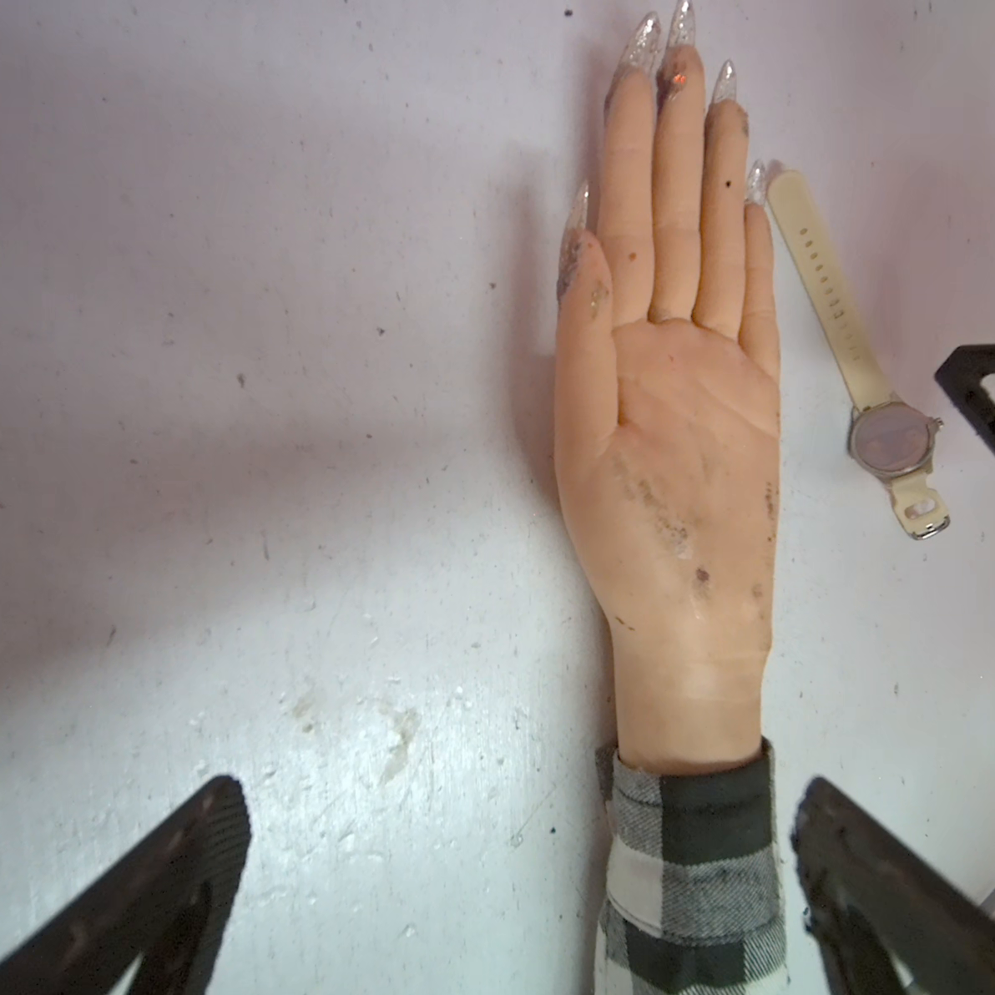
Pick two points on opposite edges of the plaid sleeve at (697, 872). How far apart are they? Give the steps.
Actual span ≈ 5.1 cm
Edge pixels: (608, 872), (777, 872)
Span in pixels = 777 − 608 = 169 px
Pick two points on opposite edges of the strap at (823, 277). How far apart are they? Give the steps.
Actual span ≈ 11.6 cm
Edge pixels: (779, 173), (877, 405)
Span in pixels = √((877 − 779)² + (405 − 173)²) = 252 px
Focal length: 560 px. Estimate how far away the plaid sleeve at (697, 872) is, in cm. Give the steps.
Distance from the camera = focal length × actual span ÷ span in pixels = 560 × 5.1 ÷ 169 = 16.9 cm
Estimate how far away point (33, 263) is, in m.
0.107
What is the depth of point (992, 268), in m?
0.335
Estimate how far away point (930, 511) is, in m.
0.308
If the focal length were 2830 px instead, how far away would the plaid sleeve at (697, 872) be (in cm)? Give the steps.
Distance from the camera = focal length × actual span ÷ span in pixels = 2830 × 5.1 ÷ 169 = 85.4 cm
